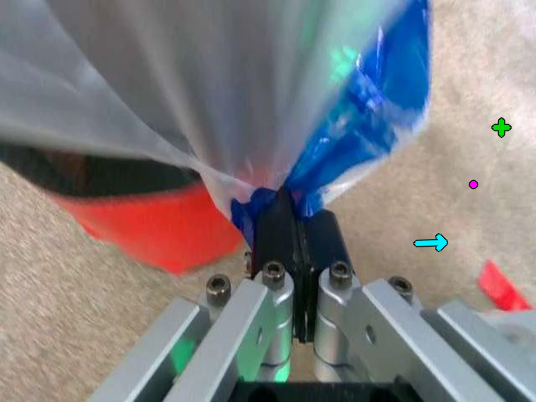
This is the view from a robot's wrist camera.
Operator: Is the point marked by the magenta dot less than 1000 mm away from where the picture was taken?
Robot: yes
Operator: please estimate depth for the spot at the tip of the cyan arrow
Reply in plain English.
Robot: The spot at the tip of the cyan arrow lies at roughly 445 mm from the camera.
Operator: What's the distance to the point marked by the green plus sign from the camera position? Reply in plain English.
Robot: The camera depth at the point marked by the green plus sign is 566 mm.
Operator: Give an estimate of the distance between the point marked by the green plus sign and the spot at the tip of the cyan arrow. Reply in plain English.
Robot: The direct distance between the point marked by the green plus sign and the spot at the tip of the cyan arrow works out to 288 mm.
